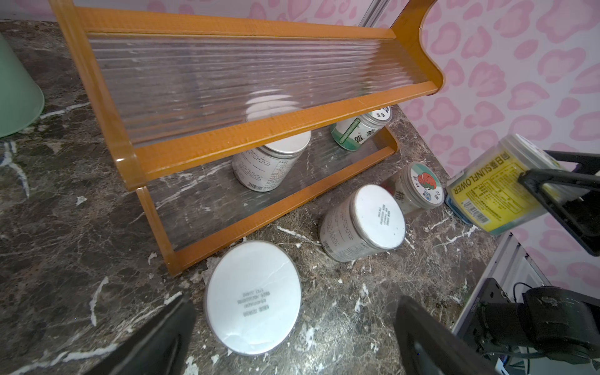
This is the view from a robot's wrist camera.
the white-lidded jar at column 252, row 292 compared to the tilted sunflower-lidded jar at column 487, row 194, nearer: the white-lidded jar
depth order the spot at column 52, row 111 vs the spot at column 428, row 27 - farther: the spot at column 428, row 27
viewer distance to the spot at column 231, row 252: 19 cm
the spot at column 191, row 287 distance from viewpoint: 25 cm
